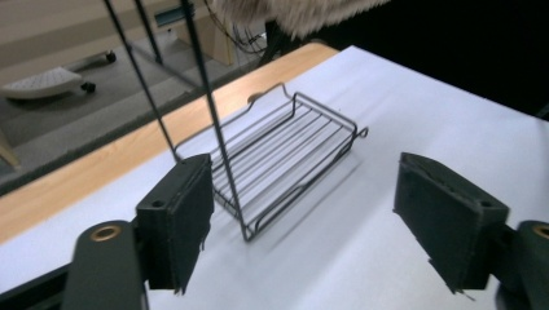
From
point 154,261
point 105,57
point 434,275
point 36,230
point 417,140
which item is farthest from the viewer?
point 105,57

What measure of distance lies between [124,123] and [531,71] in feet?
5.345

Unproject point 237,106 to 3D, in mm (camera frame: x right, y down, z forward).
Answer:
(-65, -85, 493)

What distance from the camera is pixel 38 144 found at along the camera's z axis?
1270 mm

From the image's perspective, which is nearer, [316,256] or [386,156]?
[316,256]

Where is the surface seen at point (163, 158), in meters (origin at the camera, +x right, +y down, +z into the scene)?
(-0.153, 0.004, 0.386)

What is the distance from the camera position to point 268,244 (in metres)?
0.299

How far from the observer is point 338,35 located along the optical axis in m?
1.445

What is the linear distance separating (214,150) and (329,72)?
0.909 ft

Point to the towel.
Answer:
(291, 14)

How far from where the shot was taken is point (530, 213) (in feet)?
1.051

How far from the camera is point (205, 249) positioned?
29.5 centimetres

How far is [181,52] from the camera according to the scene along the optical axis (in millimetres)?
1847

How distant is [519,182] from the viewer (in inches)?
13.83

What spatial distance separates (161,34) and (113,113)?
2.915 ft

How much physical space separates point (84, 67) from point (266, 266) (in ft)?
6.353

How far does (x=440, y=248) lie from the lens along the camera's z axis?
7.7cm

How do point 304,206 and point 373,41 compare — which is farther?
point 373,41
